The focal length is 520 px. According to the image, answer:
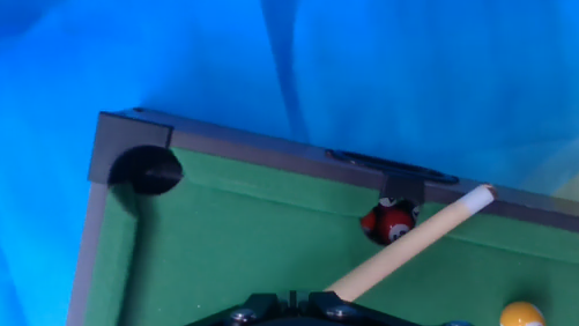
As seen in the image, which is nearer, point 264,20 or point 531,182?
point 264,20

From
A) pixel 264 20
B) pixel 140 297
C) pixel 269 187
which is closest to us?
pixel 269 187

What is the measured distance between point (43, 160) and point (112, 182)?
0.309 ft

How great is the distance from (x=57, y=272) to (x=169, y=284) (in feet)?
0.341

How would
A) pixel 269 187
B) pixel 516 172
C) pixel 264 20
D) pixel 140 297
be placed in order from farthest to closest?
pixel 516 172 > pixel 264 20 > pixel 140 297 > pixel 269 187

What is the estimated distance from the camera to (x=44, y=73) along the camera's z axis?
34.8cm

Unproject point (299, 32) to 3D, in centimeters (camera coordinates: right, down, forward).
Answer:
(0.7, -8.7, 34.9)

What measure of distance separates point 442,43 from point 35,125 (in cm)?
27.9

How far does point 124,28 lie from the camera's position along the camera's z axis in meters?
0.345

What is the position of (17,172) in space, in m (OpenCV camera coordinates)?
(-0.183, 0.007, 0.359)

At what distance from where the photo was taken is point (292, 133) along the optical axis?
0.360 m

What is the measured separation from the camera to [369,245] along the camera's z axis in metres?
0.319

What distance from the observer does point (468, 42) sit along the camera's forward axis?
1.159 feet

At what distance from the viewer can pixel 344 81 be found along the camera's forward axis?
1.165ft

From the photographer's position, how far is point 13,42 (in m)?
0.344

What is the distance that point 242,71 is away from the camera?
0.351 meters

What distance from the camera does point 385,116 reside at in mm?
360

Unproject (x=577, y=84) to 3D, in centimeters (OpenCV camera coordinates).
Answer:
(20.1, -5.4, 36.1)

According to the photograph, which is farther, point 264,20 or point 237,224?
point 264,20

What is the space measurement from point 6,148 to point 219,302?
0.177m

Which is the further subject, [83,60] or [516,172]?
[516,172]

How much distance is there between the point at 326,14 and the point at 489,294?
20.8cm

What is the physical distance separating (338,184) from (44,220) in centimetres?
20.9
